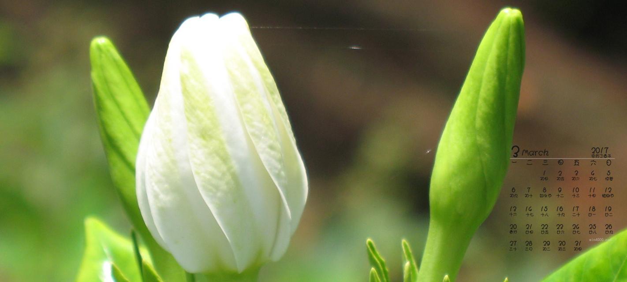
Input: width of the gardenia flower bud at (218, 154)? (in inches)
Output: around 0.8 in
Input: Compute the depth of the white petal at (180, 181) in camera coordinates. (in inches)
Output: around 4.9 in
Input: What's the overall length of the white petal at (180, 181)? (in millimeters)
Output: around 31 mm
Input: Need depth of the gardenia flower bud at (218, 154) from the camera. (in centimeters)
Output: around 12.2 cm
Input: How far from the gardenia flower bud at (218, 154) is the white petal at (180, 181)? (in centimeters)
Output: around 0.6 cm
